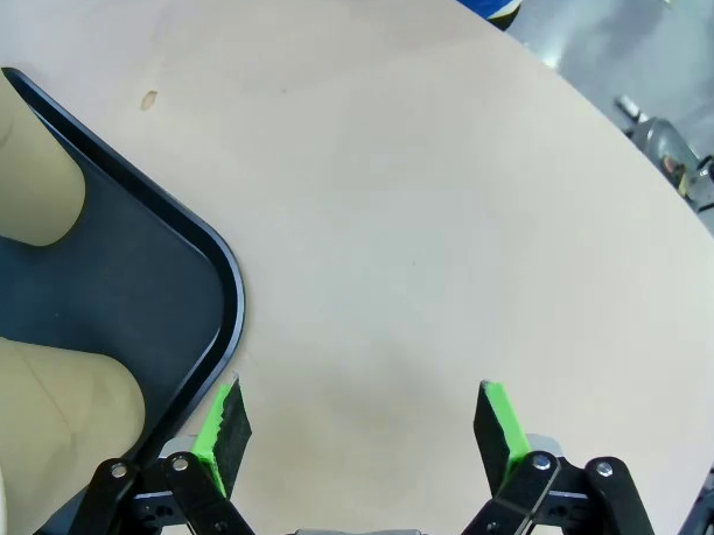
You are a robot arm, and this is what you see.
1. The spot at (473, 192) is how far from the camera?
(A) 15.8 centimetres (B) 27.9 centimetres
B
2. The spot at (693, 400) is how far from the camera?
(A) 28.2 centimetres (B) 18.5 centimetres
A
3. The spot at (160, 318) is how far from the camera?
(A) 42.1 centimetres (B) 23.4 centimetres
B
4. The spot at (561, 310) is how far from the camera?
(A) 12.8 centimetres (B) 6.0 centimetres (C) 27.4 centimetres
C
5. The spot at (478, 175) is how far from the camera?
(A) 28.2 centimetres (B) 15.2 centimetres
A
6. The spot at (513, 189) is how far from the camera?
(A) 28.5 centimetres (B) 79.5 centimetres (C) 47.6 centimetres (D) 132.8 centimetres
A
